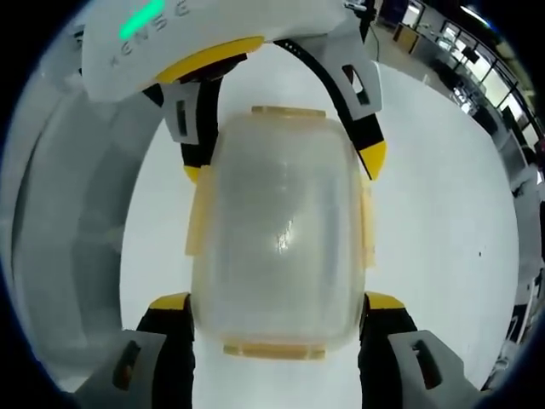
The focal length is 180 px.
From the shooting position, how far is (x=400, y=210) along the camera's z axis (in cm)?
18.2

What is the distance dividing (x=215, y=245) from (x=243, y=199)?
0.040 metres

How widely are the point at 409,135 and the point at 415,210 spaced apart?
13.5cm

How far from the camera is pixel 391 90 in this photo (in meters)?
0.259

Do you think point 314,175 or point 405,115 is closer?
point 314,175

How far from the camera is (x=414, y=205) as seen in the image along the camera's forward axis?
0.184m

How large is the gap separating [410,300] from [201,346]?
24.1 centimetres

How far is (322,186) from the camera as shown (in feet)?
0.442

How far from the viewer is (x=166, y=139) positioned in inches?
8.26

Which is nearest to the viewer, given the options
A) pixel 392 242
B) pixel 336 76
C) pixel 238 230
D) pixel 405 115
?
pixel 336 76

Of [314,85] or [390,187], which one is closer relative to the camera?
[390,187]

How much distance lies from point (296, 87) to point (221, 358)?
1.239 ft

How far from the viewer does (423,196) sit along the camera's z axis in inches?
7.42

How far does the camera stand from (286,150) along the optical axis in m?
0.141

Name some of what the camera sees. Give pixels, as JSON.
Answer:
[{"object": "grey chair", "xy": [60, 213]}]

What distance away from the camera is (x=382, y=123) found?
0.729 ft

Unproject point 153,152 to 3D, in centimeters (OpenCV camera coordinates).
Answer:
(-17.4, -8.1, 20.3)

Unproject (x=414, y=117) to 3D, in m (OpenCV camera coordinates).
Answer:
(0.271, -0.182, 0.238)
